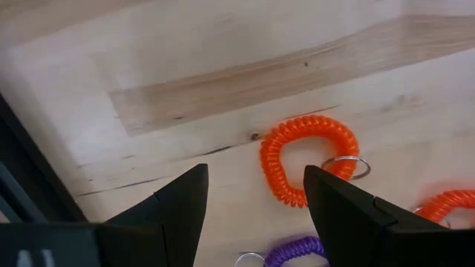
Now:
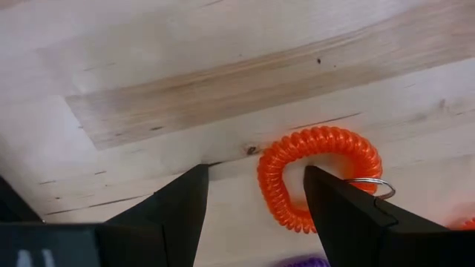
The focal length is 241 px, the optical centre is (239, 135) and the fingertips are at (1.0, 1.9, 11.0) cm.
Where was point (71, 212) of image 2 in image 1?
[100, 193]
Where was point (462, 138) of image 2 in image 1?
[420, 125]
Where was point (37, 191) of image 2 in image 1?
[74, 174]
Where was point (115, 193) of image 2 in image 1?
[140, 176]
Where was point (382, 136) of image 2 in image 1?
[357, 123]
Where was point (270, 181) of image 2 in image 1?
[269, 160]
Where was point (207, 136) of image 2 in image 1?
[219, 125]
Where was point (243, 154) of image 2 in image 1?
[247, 140]
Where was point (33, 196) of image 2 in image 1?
[70, 179]
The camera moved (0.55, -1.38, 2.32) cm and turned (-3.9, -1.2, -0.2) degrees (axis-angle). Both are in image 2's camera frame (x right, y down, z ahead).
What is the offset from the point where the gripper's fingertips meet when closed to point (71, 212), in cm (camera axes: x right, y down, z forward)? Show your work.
Same point in image 1: (100, 193)
Lens distortion: small
Without the rotation = (100, 193) rotated by (3.9, 1.2, 0.2) degrees = (108, 175)
Shift in x = 108 - 71 = 37 px
Pixels from centre = 108 - 239 = -131 px
Depth = (focal length * move right - pixels from centre * move ahead) / shift = (241 * 0.55 - (-131) * 2.32) / 37 = (132.55 - (-303.92)) / 37 = 436.47 / 37 = 11.8 cm
Right of the camera = (x - centre x) * depth / focal length = (71 - 239) * 11.8 / 241 = -8.2 cm
Down from the camera = (y - centre y) * depth / focal length = (212 - 135) * 11.8 / 241 = 3.8 cm
From the fingertips = (right, down, depth) - fingertips = (-8.2, 3.8, 11.8) - (1.0, 1.9, 11.0) = (-9.2, 1.9, 0.8) cm
If I closed now, would that point be between the fingertips? no
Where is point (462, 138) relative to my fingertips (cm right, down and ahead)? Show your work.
Same point in image 1: (420, 125)
Lens distortion: small
Without the rotation = (420, 125) rotated by (3.9, 1.2, 0.2) degrees = (429, 109)
Shift in x = 429 - 462 = -33 px
Pixels from centre = 429 - 239 = 190 px
Depth = (focal length * move right - pixels from centre * move ahead) / shift = (241 * 0.55 - 190 * 2.32) / (-33) = (132.55 - 440.8) / (-33) = -308.25 / (-33) = 9.3 cm
Right of the camera = (x - centre x) * depth / focal length = (462 - 239) * 9.3 / 241 = 8.6 cm
Down from the camera = (y - centre y) * depth / focal length = (138 - 135) * 9.3 / 241 = 0.1 cm
From the fingertips = (right, down, depth) - fingertips = (8.6, 0.1, 9.3) - (1.0, 1.9, 11.0) = (7.6, -1.8, -1.7) cm
If I closed now, would that point be between the fingertips? no
